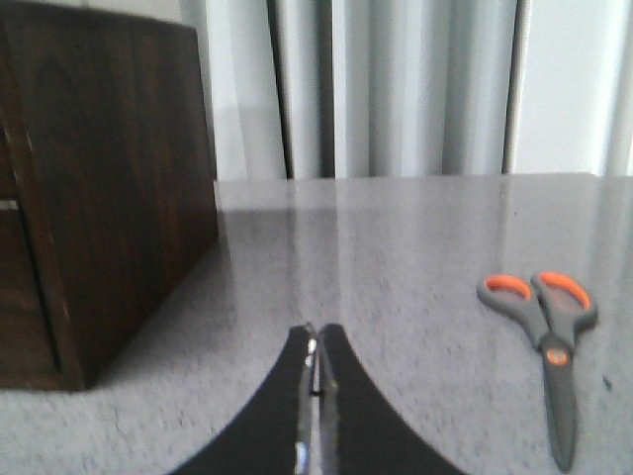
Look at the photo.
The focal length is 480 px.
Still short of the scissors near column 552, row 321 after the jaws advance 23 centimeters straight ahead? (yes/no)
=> no
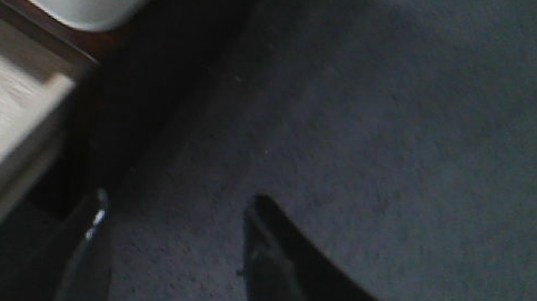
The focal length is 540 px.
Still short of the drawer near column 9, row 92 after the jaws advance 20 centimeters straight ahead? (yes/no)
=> no
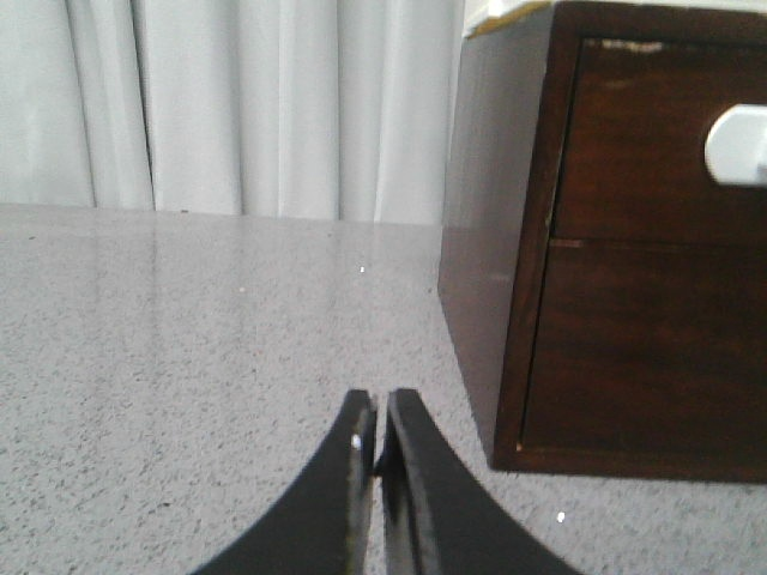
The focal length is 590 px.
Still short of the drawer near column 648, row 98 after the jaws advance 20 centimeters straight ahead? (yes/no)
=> no
